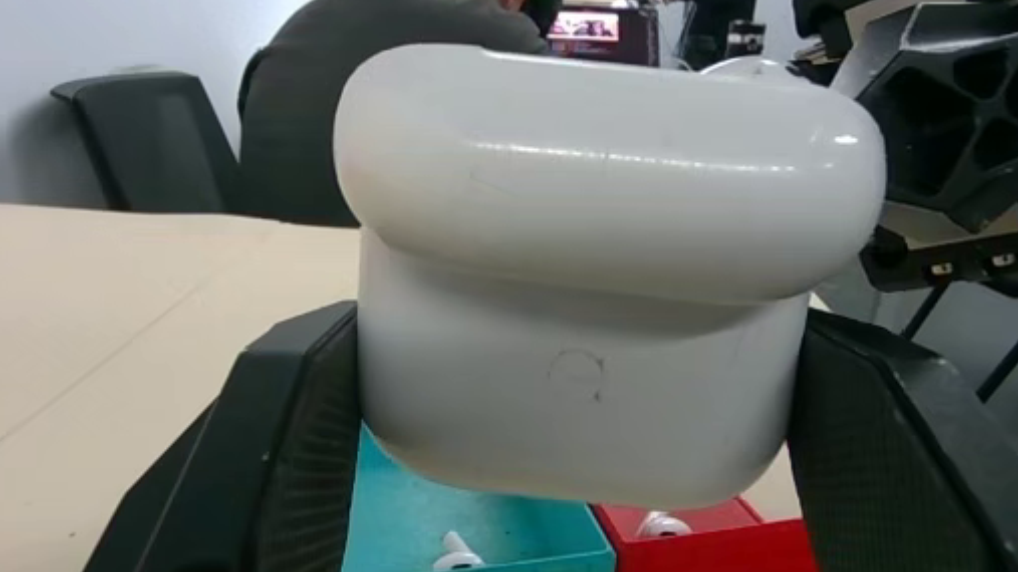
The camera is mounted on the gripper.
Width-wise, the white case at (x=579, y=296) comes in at 4.9 cm.
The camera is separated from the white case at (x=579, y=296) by 8.2 cm.
